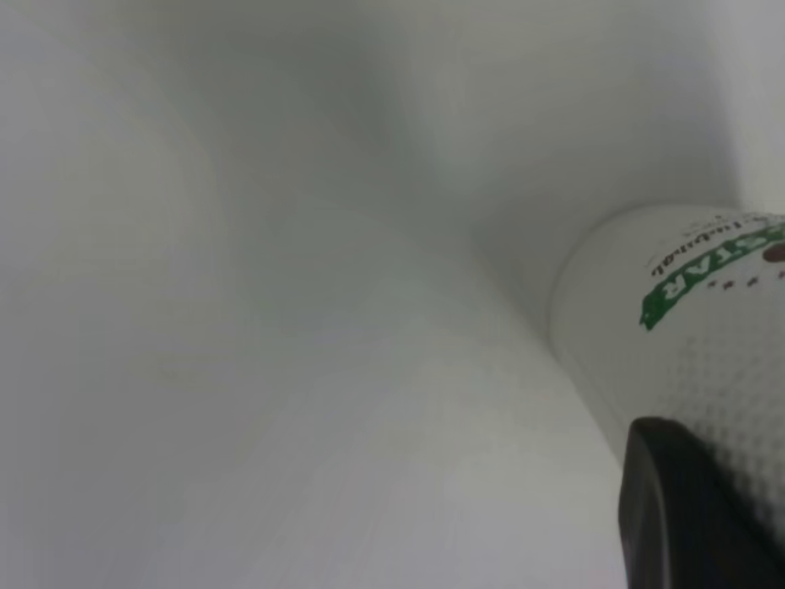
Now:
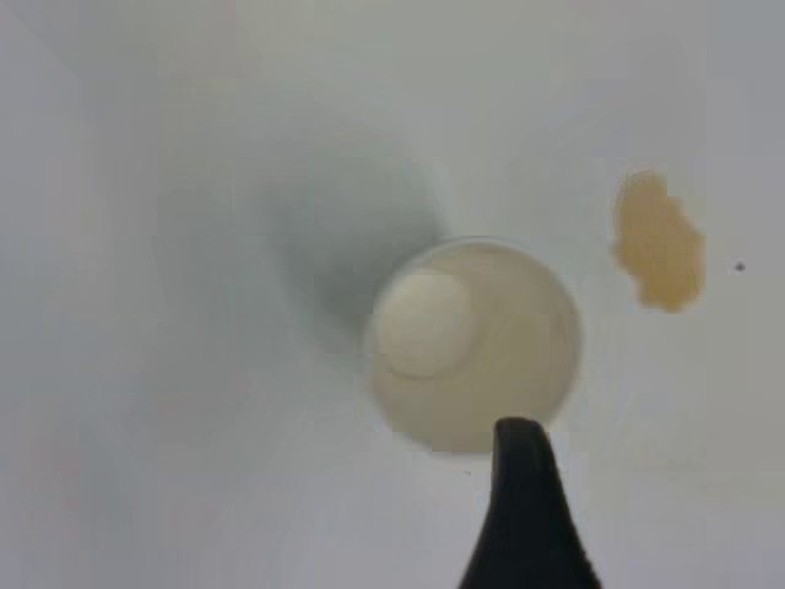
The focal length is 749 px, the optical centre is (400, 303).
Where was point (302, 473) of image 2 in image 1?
[371, 513]
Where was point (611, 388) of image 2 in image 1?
out of view
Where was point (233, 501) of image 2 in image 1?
[251, 551]
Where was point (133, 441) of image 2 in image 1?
[77, 448]
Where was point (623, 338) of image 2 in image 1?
out of view
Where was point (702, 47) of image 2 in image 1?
out of view
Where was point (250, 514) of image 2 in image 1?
[279, 572]
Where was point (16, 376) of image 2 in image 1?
out of view
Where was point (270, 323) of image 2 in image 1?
[342, 259]
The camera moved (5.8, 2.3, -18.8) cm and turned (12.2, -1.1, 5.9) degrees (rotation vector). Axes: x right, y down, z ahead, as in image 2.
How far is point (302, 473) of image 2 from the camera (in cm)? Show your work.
Same point in image 1: (371, 513)
Lens distortion: small
Corrected for the turn = (371, 513) rotated by (-12.2, 1.1, -5.9) degrees = (416, 700)
Parallax in y = 700 − 473 = 227 px
Pixels from centre = 700 − 303 = 397 px
Depth = (focal length × move down − pixels from centre × move ahead) ÷ parallax = (749 × 2.3 − 397 × (-18.8)) ÷ 227 = (1722.7 − (-7463.6)) ÷ 227 = 9186.3 ÷ 227 = 40.5 cm
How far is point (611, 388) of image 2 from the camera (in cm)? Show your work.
Same point in image 1: out of view, so can't triangulate
Depth ≈ 43.0 cm
